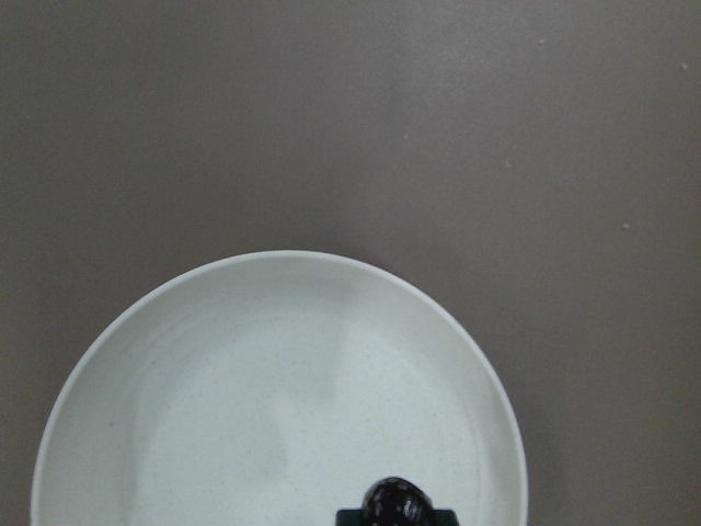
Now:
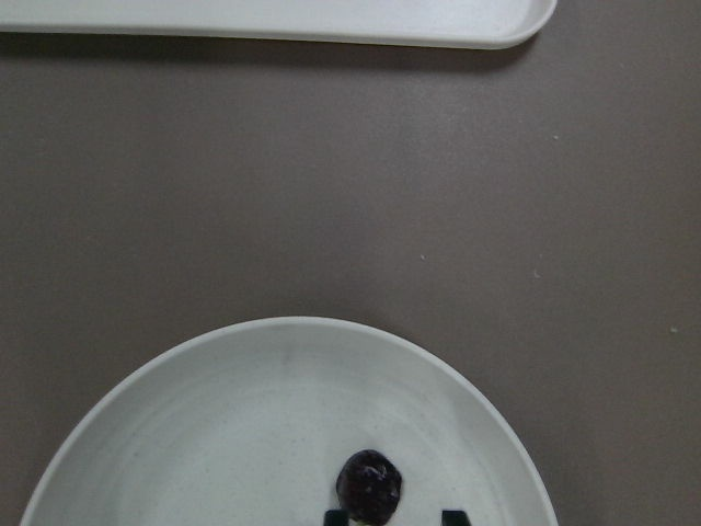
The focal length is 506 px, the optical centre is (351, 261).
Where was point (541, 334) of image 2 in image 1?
[506, 216]
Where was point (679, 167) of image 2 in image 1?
[653, 80]
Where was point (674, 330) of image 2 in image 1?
[626, 225]
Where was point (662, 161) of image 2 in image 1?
[638, 73]
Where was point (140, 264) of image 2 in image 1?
[149, 114]
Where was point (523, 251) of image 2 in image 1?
[499, 140]
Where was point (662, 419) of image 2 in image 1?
[604, 300]
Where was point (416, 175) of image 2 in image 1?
[410, 61]
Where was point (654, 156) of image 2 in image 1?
[631, 68]
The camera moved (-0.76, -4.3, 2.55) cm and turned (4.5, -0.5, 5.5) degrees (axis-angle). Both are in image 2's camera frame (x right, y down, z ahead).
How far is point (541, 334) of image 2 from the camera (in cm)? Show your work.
Match in image 1: (506, 216)
Lens distortion: small
With the camera's turn undone = (506, 216) rotated by (-4.5, 0.5, -5.5) degrees = (507, 241)
Parallax in y = 241 - 334 = -93 px
Pixels from centre = 241 - 261 = -20 px
Depth = (focal length * move down - pixels from centre * move ahead) / parallax = (506 * (-4.3) - (-20) * 2.55) / (-93) = (-2175.8 - (-51)) / (-93) = -2124.8 / (-93) = 22.8 cm
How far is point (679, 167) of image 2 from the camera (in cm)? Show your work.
Match in image 1: (653, 80)
Lens distortion: small
With the camera's turn undone = (653, 80) rotated by (-4.5, 0.5, -5.5) degrees = (634, 95)
Parallax in y = 95 - 167 = -72 px
Pixels from centre = 95 - 261 = -166 px
Depth = (focal length * move down - pixels from centre * move ahead) / parallax = (506 * (-4.3) - (-166) * 2.55) / (-72) = (-2175.8 - (-423.3)) / (-72) = -1752.5 / (-72) = 24.3 cm
